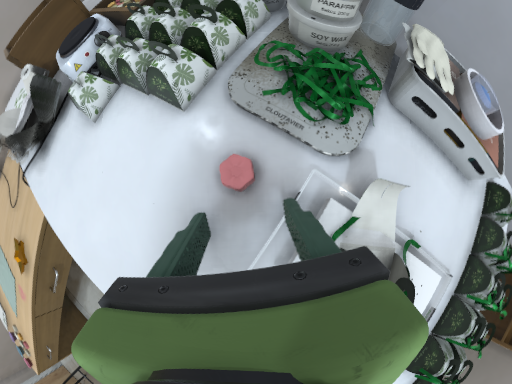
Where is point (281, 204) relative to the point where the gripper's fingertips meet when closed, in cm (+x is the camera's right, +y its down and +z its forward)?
(3.5, -1.1, 2.2)

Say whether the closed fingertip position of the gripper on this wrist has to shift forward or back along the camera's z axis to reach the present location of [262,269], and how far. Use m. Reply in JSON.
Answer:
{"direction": "back", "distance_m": 0.113}

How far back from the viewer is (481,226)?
18.2 cm

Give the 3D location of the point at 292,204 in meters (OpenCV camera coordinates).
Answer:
(0.029, 0.010, 0.161)

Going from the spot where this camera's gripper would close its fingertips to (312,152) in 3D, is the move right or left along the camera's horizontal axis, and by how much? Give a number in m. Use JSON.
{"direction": "right", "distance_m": 0.070}

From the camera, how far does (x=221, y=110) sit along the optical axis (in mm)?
220

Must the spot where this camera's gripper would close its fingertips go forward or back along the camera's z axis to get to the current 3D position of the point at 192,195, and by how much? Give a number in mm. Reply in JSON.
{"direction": "forward", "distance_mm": 26}

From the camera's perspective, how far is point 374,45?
219 millimetres

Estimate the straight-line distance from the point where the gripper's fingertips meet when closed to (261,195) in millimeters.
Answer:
34

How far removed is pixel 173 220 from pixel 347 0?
309 millimetres

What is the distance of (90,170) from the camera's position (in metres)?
0.219

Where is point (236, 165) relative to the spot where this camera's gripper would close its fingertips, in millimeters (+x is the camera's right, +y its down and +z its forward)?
(-10, -49, 12)

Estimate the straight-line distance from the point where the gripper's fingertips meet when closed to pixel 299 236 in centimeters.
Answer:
7.6

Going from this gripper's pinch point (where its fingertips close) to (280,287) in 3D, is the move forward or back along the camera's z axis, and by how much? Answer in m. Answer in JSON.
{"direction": "back", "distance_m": 0.124}

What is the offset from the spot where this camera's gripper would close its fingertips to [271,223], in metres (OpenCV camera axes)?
(0.025, 0.008, 0.020)

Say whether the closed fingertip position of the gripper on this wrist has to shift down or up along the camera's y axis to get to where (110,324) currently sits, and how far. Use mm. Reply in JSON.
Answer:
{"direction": "down", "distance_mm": 20}

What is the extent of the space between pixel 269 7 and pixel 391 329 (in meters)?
0.375

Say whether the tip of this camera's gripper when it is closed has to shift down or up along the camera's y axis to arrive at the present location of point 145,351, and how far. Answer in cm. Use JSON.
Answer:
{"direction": "down", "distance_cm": 1.9}

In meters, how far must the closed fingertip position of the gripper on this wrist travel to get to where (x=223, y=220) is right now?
0.033

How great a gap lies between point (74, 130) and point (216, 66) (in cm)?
25.5
